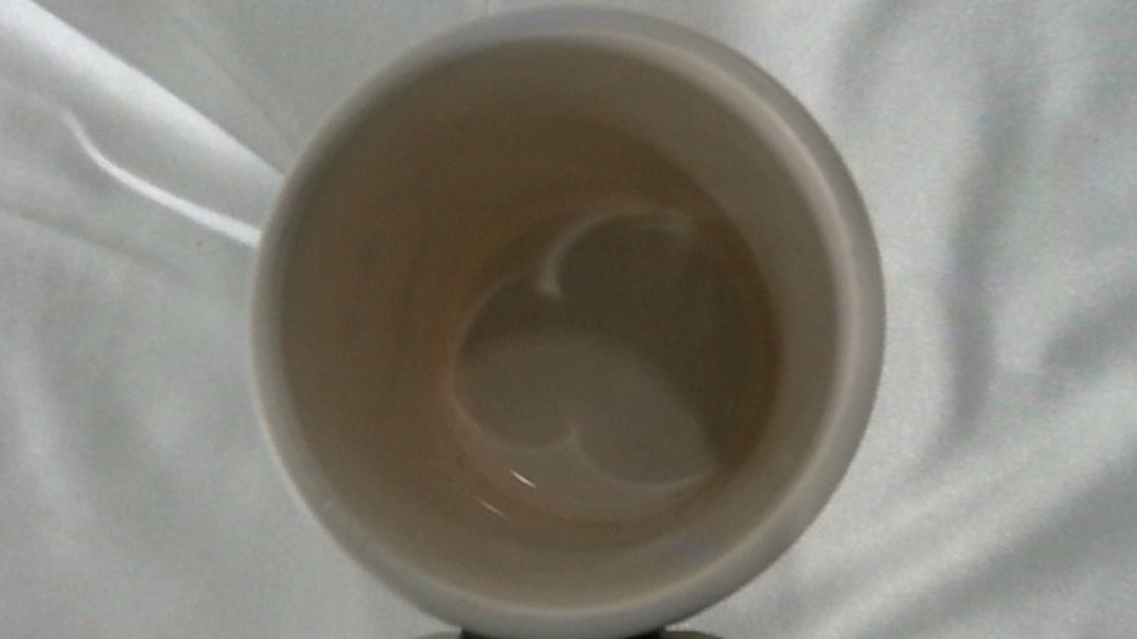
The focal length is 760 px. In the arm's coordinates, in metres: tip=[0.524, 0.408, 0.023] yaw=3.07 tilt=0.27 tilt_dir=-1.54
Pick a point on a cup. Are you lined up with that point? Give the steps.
Cup: pixel (569, 286)
Where the gripper would land: (574, 596)
Gap right in the image ≈ -0.003 m
Gap up in the image ≈ 0.072 m
Image right, in the arm's axes = (cos(yaw), sin(yaw)) = (cos(3.07), sin(3.07)) = (-0.997, 0.072)
Image up, in the arm's axes = (-sin(yaw), cos(yaw)) = (-0.072, -0.997)
Move = gap right × image right + gap up × image up = -0.003 × (-0.997, 0.072) + 0.072 × (-0.072, -0.997) = (-0.002, -0.072) m
Goal = tip + move = (0.524, 0.408) + (-0.002, -0.072) = (0.522, 0.336) m
Distance to move = √((-0.002)² + (-0.072)²) = 0.072 m
Lined up (within 0.02 m)? 0.072 ≥ 0.02, so no
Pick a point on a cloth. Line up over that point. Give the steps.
Cloth: pixel (1006, 22)
Where the gripper would land: (574, 596)
Gap right in the image ≈ 0.118 m
Gap up in the image ≈ 0.145 m
Image right, in the arm's axes = (cos(yaw), sin(yaw)) = (cos(3.07), sin(3.07)) = (-0.997, 0.072)
Image up, in the arm's axes = (-sin(yaw), cos(yaw)) = (-0.072, -0.997)
Move = gap right × image right + gap up × image up = 0.118 × (-0.997, 0.072) + 0.145 × (-0.072, -0.997) = (-0.128, -0.136) m
Goal = tip + move = (0.524, 0.408) + (-0.128, -0.136) = (0.396, 0.272) m
Distance to move = √((-0.128)² + (-0.136)²) = 0.187 m
Already lined up (within 0.02 m)? 0.187 ≥ 0.02, so no
